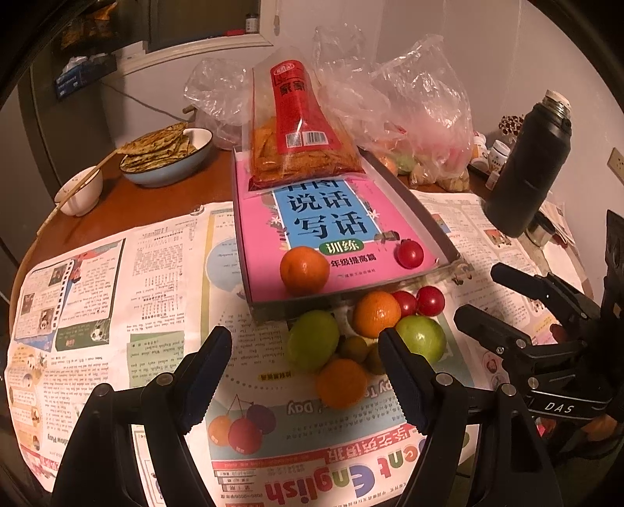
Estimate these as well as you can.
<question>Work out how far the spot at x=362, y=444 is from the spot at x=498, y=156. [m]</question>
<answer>around 0.666 metres</answer>
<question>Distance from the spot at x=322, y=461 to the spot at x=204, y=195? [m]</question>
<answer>around 0.353 metres</answer>
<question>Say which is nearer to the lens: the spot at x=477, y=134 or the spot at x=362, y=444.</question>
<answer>the spot at x=362, y=444</answer>
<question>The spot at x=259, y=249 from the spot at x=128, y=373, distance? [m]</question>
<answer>around 0.185 metres</answer>
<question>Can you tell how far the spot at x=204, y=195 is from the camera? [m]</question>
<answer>around 0.323 metres</answer>
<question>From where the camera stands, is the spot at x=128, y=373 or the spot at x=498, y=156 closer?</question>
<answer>the spot at x=128, y=373</answer>
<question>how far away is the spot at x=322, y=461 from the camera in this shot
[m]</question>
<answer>around 0.136 metres</answer>
